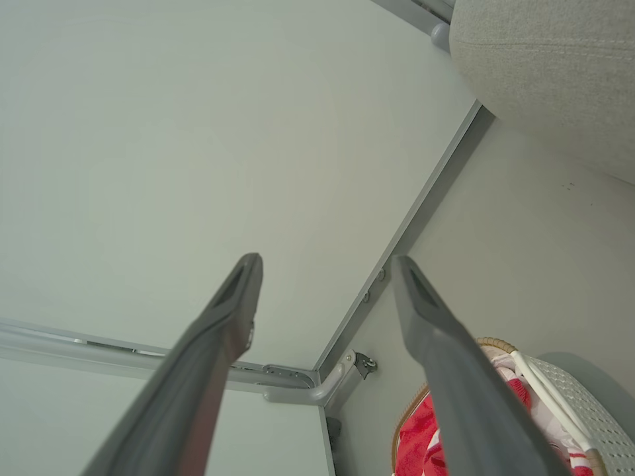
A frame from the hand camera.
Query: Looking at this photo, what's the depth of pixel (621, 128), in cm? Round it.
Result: 21 centimetres from the camera.
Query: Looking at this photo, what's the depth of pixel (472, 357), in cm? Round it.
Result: 7 centimetres from the camera.
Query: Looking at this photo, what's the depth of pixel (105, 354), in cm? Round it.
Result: 78 centimetres from the camera.
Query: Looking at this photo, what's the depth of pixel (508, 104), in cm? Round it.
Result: 33 centimetres from the camera.
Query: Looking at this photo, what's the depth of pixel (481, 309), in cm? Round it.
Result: 61 centimetres from the camera.
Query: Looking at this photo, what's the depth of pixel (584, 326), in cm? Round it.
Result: 44 centimetres from the camera.
